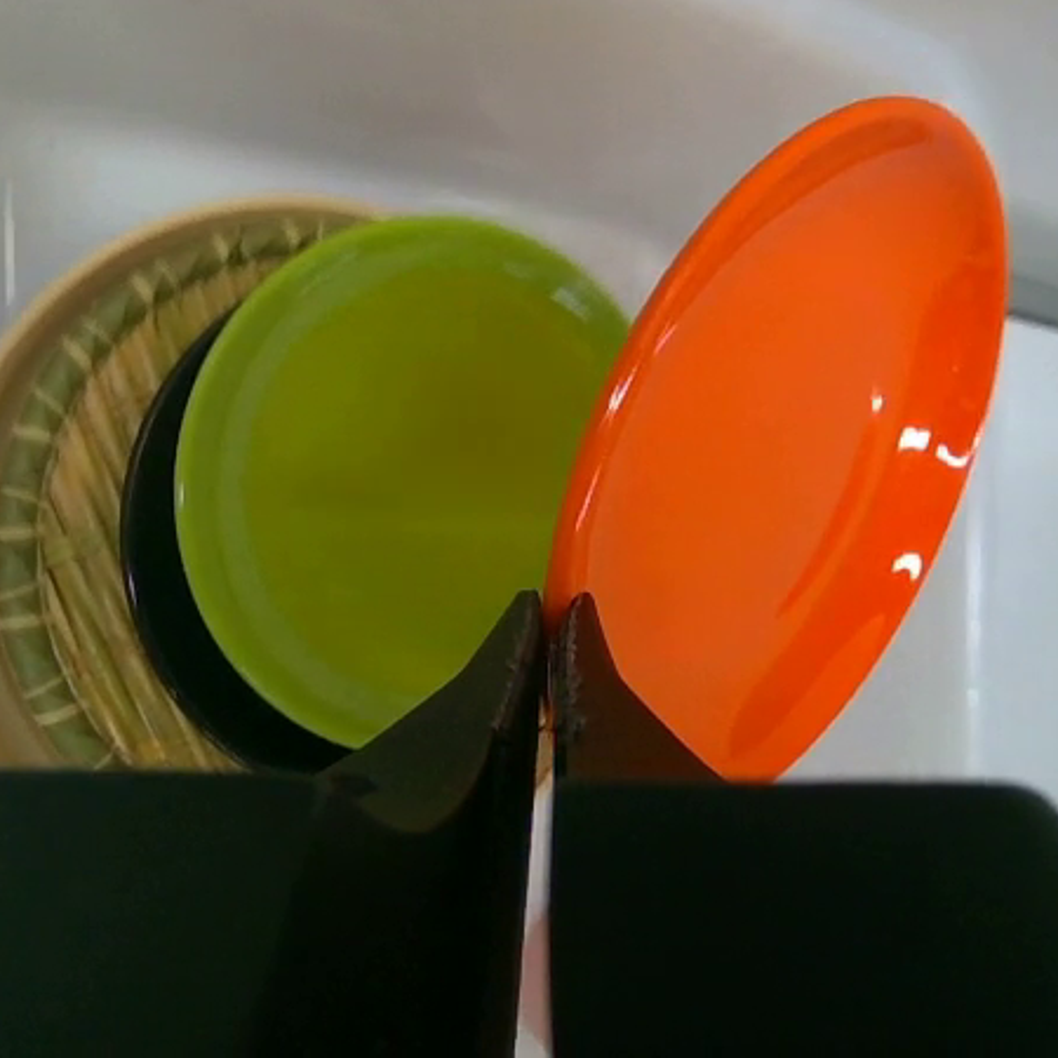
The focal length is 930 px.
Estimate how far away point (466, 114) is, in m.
0.266
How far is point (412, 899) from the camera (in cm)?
4.9
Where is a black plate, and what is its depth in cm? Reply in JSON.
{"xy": [217, 699], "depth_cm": 22.5}
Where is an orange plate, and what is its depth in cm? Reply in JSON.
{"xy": [781, 445], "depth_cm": 20.2}
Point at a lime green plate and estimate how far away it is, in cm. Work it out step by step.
Pixel: (393, 400)
Opposite edges: (290, 716), (457, 219)
Size in the image = √((457 - 290)² + (716 - 219)²) = 524 px
Actual size ≈ 13.5 cm
Depth = focal length · actual size / size in the image = 930 · 13.5 / 524 = 24.0 cm
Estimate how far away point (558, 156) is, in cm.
29.7
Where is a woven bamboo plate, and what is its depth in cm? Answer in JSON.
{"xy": [43, 671], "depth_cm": 20.3}
